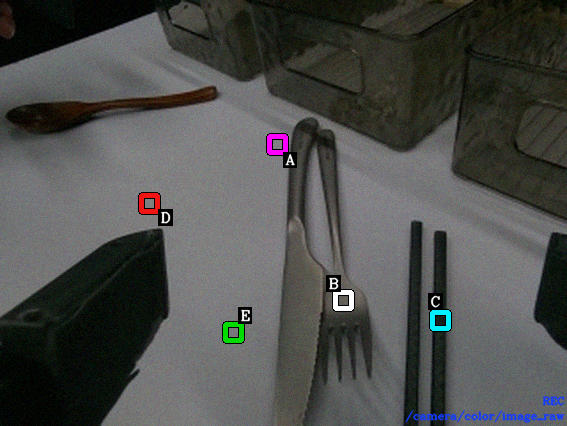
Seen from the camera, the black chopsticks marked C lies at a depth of 16.4 cm.
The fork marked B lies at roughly 18.1 cm from the camera.
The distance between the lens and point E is 18.3 cm.
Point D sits 26.4 cm from the camera.
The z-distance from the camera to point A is 28.4 cm.
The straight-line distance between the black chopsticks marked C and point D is 19.4 cm.
